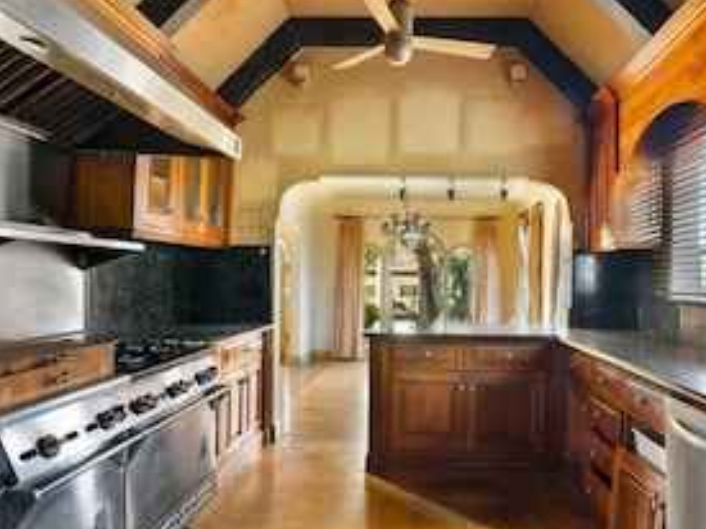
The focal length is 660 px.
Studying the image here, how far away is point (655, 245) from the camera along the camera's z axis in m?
3.87

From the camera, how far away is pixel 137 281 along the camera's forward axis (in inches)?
165

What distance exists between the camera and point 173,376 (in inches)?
113

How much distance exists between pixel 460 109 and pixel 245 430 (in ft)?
9.24

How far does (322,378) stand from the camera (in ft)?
27.2

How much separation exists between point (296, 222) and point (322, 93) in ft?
13.8

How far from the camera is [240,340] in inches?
161

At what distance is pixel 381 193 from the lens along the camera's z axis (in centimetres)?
953

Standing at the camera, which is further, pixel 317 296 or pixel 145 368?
pixel 317 296

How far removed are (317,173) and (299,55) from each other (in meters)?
0.91

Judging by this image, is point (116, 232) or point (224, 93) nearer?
point (116, 232)

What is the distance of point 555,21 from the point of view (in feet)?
14.5

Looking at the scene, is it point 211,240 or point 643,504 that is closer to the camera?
point 643,504

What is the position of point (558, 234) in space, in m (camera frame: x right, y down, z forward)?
(2.21, -0.30, 6.80)

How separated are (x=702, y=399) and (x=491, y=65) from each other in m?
3.60

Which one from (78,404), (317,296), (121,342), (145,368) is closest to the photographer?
(78,404)

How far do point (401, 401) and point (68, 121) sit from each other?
94.9 inches

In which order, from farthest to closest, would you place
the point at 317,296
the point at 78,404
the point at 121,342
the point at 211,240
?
the point at 317,296
the point at 211,240
the point at 121,342
the point at 78,404

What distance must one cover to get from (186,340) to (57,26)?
220 cm

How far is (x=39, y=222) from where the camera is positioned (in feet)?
10.4

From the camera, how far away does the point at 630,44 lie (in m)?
3.88

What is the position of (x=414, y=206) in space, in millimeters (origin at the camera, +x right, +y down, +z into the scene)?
(1002, -872, 10059)

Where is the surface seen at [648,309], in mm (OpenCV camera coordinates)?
(1967, 302, 4168)
